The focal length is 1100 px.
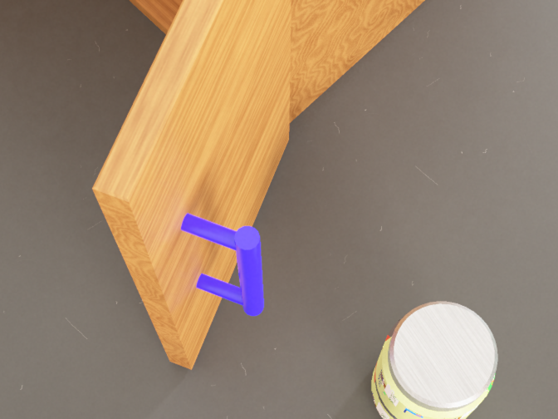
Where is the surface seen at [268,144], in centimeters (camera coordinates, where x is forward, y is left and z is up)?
(63.2, 0.6, 3.7)

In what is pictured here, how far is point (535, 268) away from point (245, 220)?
0.599 feet

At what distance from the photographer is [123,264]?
0.678 m

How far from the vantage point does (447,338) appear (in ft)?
1.842

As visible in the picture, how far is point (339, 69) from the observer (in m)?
0.708

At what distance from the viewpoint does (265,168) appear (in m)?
0.652

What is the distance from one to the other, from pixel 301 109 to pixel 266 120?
11.4 cm

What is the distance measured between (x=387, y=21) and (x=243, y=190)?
0.584ft

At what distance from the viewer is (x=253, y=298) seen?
543 mm

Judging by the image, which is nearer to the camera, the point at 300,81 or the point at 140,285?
the point at 140,285

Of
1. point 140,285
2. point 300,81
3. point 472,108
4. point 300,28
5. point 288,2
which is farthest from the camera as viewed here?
point 472,108

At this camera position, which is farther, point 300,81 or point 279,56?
point 300,81

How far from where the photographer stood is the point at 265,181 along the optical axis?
2.198ft

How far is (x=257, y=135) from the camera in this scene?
58.7 centimetres

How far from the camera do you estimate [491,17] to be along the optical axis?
2.416 feet

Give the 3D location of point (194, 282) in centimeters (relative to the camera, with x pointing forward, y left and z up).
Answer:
(56.1, 4.3, -3.7)

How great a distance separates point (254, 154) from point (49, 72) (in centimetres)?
19.5
